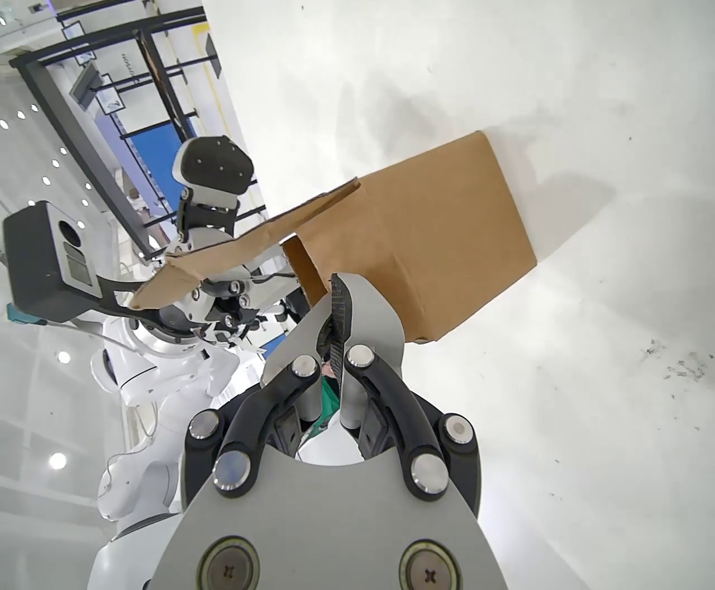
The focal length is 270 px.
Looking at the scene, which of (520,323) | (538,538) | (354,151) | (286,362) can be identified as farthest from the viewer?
(538,538)

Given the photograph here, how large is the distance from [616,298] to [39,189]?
621.2cm

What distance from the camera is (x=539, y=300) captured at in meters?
0.152

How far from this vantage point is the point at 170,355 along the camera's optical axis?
26.0 cm

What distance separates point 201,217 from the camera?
21.4 cm

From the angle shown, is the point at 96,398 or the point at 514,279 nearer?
the point at 514,279

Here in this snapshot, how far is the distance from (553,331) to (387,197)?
13.3 centimetres

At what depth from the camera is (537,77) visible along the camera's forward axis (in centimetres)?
9.9

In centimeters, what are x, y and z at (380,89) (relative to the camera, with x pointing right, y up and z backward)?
(3.0, 13.9, -17.5)

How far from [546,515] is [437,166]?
0.340 metres

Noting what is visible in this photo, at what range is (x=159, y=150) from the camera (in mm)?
2724

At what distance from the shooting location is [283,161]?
39.3cm

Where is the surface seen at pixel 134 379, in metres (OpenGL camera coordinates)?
(-0.198, -0.083, -0.268)

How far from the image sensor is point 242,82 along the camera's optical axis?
0.369 meters

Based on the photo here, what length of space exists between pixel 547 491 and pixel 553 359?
0.159 meters

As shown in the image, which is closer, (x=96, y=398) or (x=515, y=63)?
(x=515, y=63)

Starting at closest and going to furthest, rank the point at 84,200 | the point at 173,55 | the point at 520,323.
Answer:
the point at 520,323
the point at 173,55
the point at 84,200

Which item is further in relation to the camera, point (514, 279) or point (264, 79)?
point (264, 79)

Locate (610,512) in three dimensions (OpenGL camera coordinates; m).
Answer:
(0.199, -0.156, -0.170)

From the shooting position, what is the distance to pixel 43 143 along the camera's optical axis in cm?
394.7

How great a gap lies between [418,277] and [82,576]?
480.3cm

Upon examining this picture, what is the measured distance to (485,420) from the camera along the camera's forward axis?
0.871ft

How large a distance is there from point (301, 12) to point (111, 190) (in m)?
1.164
